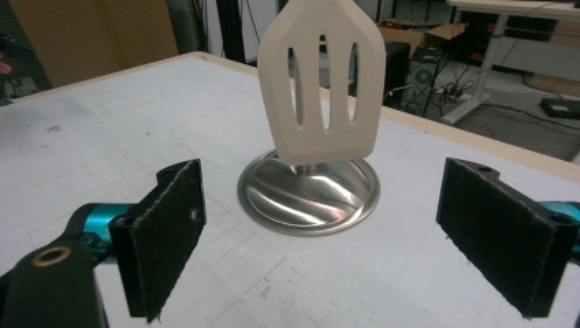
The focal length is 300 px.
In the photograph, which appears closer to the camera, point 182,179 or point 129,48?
point 182,179

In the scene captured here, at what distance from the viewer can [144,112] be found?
0.479 metres

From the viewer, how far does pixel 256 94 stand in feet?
1.692

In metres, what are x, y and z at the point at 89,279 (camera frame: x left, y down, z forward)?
(0.034, 0.020, 0.051)

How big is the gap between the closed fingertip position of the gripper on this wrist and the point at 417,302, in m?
0.152

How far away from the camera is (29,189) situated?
32.9 cm

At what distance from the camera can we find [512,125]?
5.401 ft

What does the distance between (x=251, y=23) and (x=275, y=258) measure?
232.0 cm

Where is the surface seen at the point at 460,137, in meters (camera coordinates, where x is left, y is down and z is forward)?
(-0.217, -0.033, 0.376)

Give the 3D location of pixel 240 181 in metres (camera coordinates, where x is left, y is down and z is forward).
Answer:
(0.053, 0.019, 0.320)

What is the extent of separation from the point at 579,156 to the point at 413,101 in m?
0.752

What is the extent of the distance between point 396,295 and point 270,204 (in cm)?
13.1

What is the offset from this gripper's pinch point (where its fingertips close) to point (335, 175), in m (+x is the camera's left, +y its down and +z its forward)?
(-0.038, 0.006, 0.193)

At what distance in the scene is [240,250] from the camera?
0.812 ft

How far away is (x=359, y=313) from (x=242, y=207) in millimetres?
142

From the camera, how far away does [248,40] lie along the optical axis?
2.299 m

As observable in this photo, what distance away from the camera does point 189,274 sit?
23.2 cm

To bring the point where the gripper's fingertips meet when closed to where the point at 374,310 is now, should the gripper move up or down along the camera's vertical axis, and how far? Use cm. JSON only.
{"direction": "down", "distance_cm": 9.4}

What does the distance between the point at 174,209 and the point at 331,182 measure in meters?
0.228

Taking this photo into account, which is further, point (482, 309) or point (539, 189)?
point (539, 189)

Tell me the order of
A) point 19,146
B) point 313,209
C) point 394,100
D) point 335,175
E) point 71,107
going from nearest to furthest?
point 313,209 → point 335,175 → point 19,146 → point 71,107 → point 394,100

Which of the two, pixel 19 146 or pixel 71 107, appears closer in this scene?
pixel 19 146

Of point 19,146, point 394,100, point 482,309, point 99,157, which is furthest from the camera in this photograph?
point 394,100

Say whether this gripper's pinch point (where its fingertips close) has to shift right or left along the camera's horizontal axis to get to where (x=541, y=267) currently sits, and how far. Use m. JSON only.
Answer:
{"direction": "right", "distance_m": 0.045}

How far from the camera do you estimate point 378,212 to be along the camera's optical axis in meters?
0.276

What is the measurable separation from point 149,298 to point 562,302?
0.262m

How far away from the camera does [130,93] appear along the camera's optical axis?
21.72 inches
